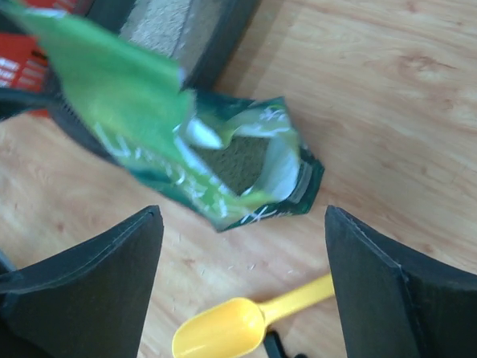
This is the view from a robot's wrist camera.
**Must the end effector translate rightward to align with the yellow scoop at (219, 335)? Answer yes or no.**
no

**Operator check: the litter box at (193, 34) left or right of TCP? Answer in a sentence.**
For alignment with the litter box at (193, 34), the direction of travel is left.

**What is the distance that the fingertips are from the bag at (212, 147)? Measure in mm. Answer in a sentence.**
The gap between the jaw tips and the bag at (212, 147) is about 98 mm.

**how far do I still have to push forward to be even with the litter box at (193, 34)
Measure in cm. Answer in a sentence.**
Along where the gripper points, the separation between its tips and the litter box at (193, 34) is 31.3 cm.

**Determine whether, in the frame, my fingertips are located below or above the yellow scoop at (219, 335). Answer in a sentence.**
In the frame, the fingertips are above the yellow scoop at (219, 335).

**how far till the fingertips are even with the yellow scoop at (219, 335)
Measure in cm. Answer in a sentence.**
The fingertips would draw level with the yellow scoop at (219, 335) after a forward move of 2.7 cm.

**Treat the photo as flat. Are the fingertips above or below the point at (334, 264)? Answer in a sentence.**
In the photo, the fingertips are above the point at (334, 264).

